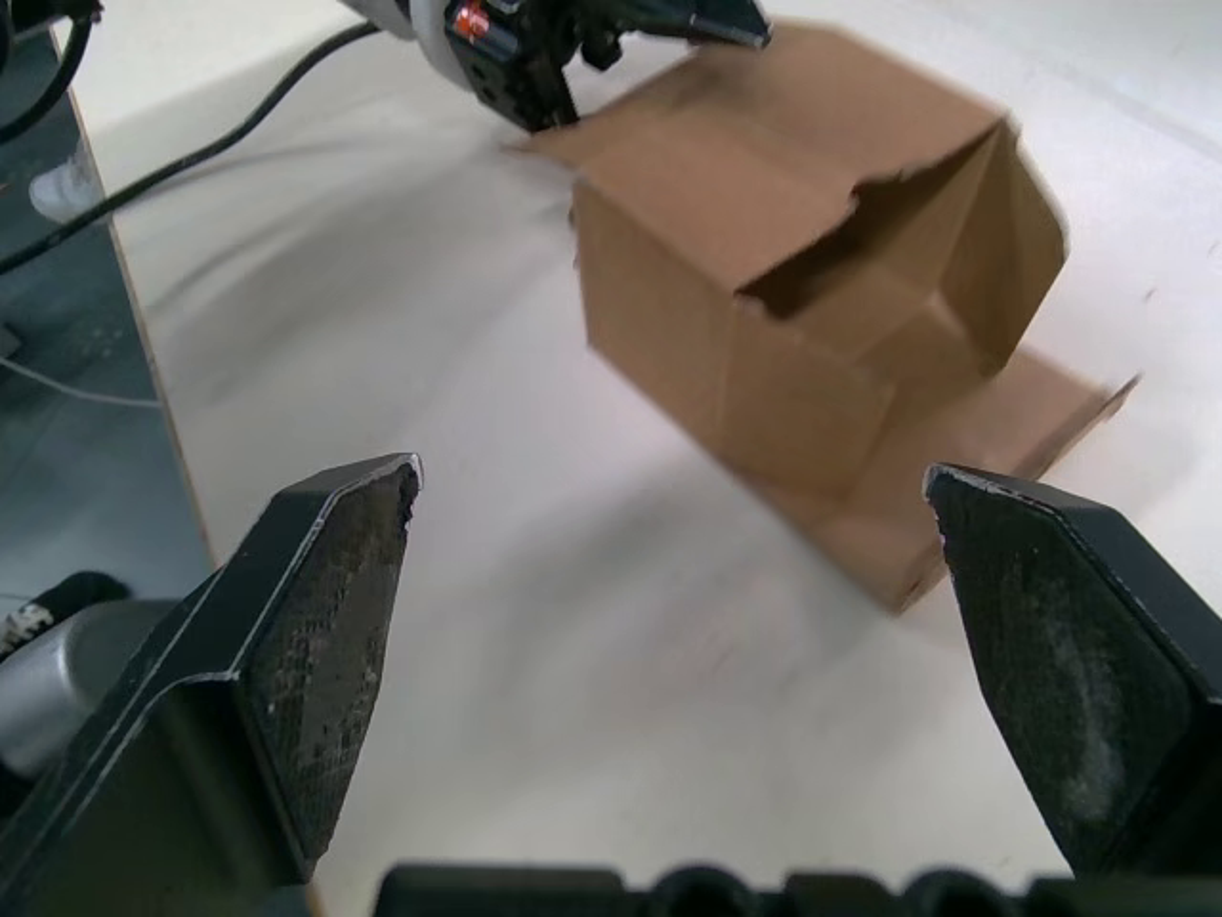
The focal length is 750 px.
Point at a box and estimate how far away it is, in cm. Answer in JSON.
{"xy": [854, 323], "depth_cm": 23.6}
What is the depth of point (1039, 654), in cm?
7.6
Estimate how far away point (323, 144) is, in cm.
30.8
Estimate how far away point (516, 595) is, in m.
0.198
